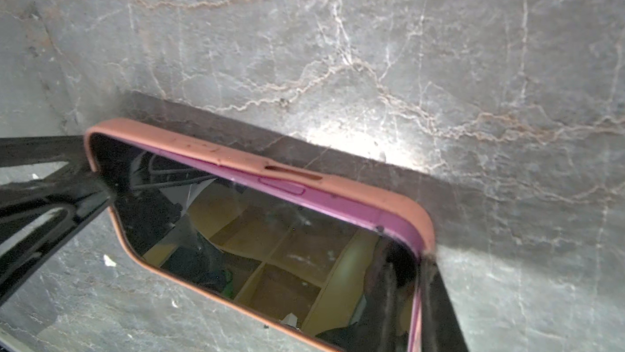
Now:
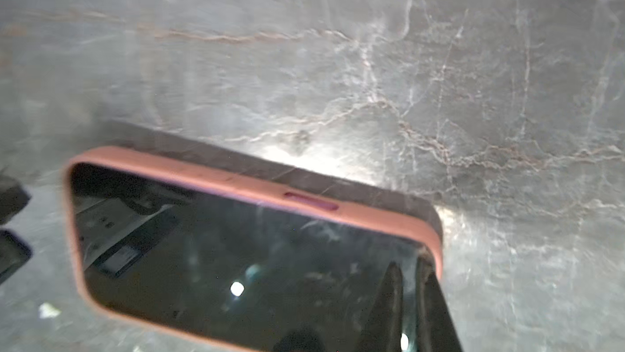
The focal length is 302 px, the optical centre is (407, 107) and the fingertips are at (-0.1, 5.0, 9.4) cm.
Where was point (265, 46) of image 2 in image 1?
[240, 9]
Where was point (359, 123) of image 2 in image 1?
[336, 88]
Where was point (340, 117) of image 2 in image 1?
[317, 83]
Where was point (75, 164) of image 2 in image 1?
[90, 134]
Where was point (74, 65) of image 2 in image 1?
[95, 41]
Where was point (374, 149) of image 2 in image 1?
[354, 118]
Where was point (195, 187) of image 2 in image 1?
[182, 159]
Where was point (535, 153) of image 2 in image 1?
[540, 122]
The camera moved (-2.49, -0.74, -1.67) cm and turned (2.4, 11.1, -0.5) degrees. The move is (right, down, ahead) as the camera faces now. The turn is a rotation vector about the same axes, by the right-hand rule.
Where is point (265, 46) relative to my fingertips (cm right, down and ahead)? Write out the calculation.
Match in image 1: (240, 9)
Lens distortion: small
With the camera's turn undone = (240, 9) rotated by (-2.4, -11.1, 0.5) degrees = (157, 8)
Disparity in x = 157 - 265 = -108 px
Pixels from centre = 157 - 407 = -250 px
Depth = (focal length * move right - pixels from centre * move ahead) / disparity = (302 * (-2.49) - (-250) * (-1.67)) / (-108) = (-751.98 - 417.5) / (-108) = -1169.48 / (-108) = 10.8 cm
Right of the camera: about -5.1 cm
Down from the camera: about -2.0 cm
From the fingertips = (right, down, depth) - fingertips = (-5.1, -2.0, 10.8) - (-0.1, 5.0, 9.4) = (-5.0, -7.0, 1.4) cm
Would closing now pinch that exact spot? no
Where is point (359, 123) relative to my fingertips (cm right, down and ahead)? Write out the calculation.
Match in image 1: (336, 88)
Lens distortion: small
With the camera's turn undone = (336, 88) rotated by (-2.4, -11.1, 0.5) degrees = (271, 99)
Disparity in x = 271 - 359 = -88 px
Pixels from centre = 271 - 407 = -136 px
Depth = (focal length * move right - pixels from centre * move ahead) / disparity = (302 * (-2.49) - (-136) * (-1.67)) / (-88) = (-751.98 - 227.12) / (-88) = -979.1 / (-88) = 11.1 cm
Right of the camera = (x - centre x) * depth / focal length = (359 - 407) * 11.1 / 302 = -1.8 cm
Down from the camera = (y - centre y) * depth / focal length = (123 - 107) * 11.1 / 302 = 0.6 cm
From the fingertips = (right, down, depth) - fingertips = (-1.8, 0.6, 11.1) - (-0.1, 5.0, 9.4) = (-1.7, -4.4, 1.7) cm
Would closing now pinch that exact spot? no
